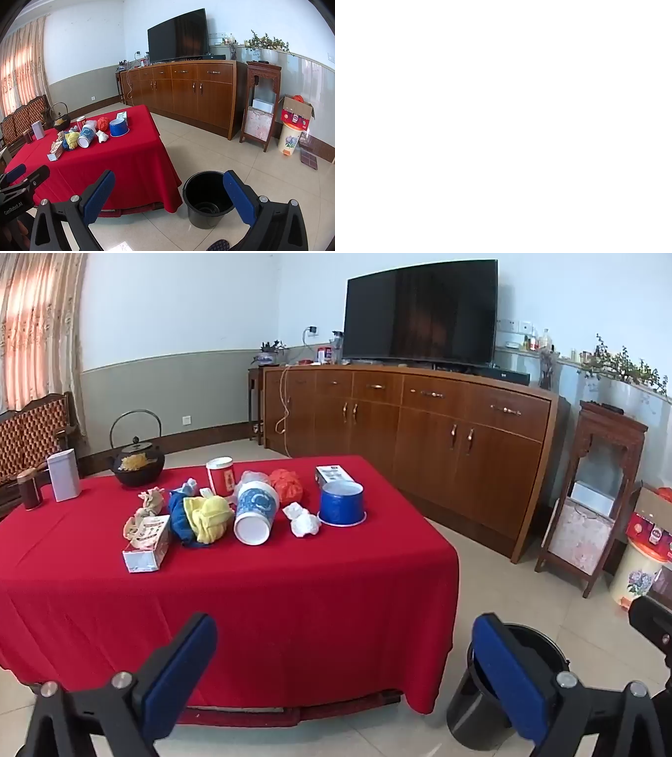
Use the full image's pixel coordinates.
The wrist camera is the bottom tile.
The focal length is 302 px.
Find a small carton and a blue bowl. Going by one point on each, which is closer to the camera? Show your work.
Small carton: pixel (147, 543), depth ~ 35.5 cm
Blue bowl: pixel (341, 503), depth ~ 47.6 cm
Compare the depths: 35.5 < 47.6
Closer: small carton
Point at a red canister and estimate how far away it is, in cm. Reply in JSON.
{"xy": [221, 477], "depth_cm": 52.5}
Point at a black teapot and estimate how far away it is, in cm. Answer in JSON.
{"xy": [136, 460], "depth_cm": 58.5}
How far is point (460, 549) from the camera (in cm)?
128.5
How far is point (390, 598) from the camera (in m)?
0.436
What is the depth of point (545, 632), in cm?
83.6
